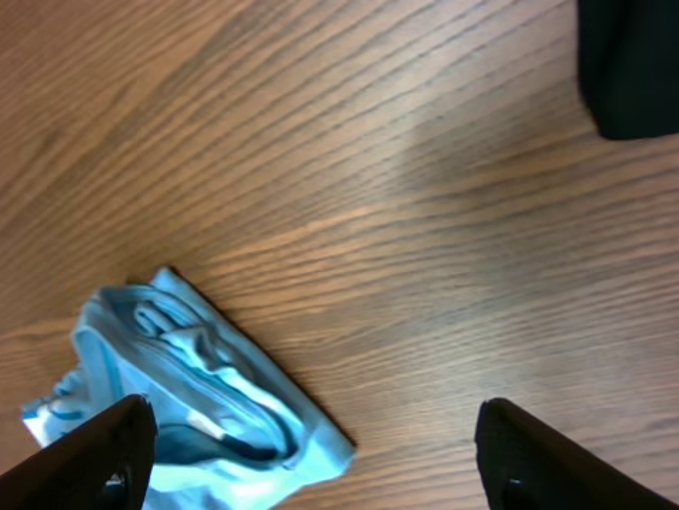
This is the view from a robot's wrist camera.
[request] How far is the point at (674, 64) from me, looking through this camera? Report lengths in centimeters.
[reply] roughly 18.6 cm
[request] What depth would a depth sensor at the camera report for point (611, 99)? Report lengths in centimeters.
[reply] roughly 19.9 cm
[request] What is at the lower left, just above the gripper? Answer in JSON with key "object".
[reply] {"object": "crumpled light blue cloth"}
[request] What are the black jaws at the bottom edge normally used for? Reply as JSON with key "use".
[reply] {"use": "gripping and picking up objects"}
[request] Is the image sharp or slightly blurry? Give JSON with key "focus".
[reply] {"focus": "slightly blurry"}
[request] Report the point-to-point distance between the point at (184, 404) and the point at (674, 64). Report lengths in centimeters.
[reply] roughly 29.9 cm
